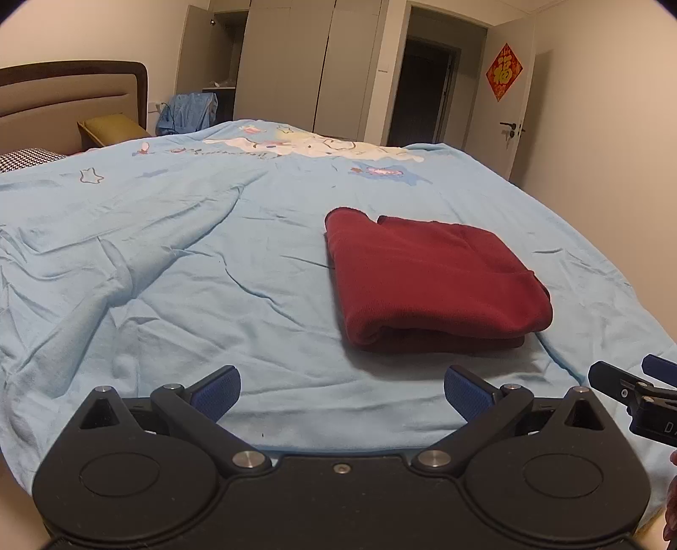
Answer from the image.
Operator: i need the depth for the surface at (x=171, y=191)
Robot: 0.522 metres.
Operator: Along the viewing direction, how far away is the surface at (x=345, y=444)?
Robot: 0.186 metres.
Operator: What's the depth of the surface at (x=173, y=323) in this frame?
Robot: 0.242 metres.
